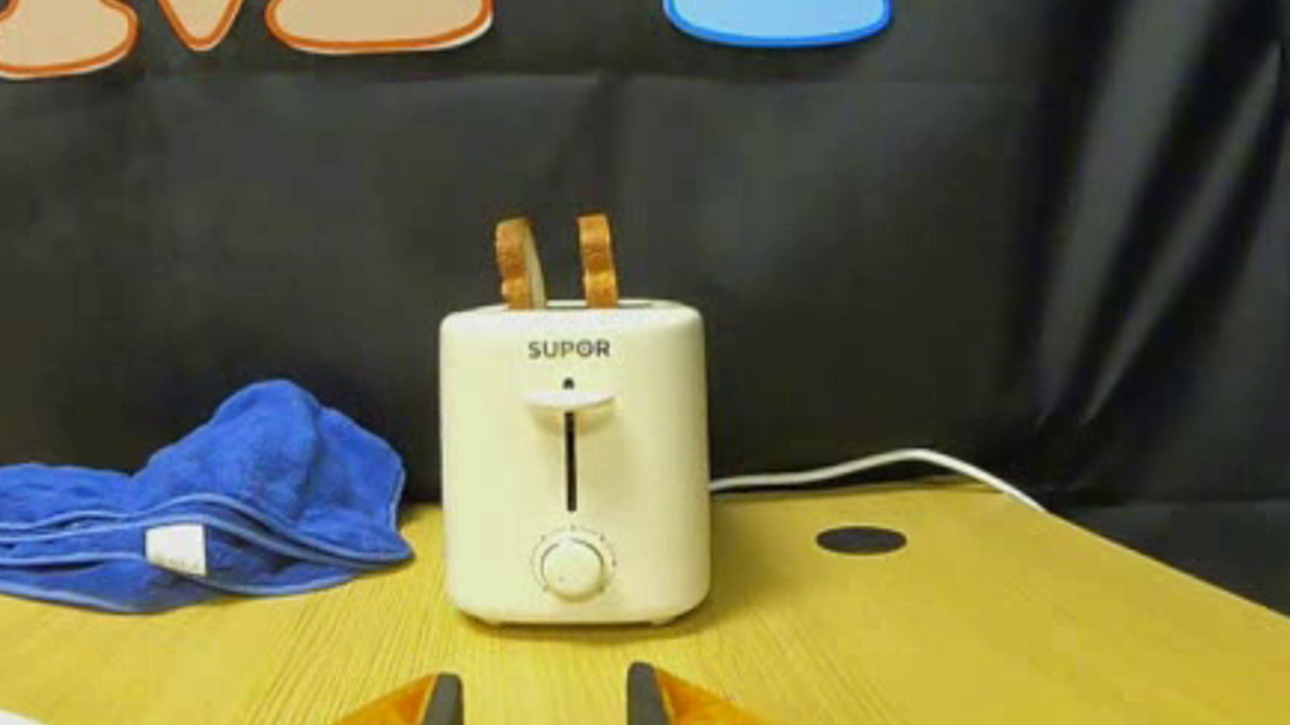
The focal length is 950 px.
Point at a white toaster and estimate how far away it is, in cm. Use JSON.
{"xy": [572, 387], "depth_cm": 44.1}
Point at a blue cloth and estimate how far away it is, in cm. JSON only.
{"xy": [257, 506], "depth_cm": 54.3}
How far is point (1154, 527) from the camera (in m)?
0.63
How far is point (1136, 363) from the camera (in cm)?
62.8
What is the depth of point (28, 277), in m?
0.67
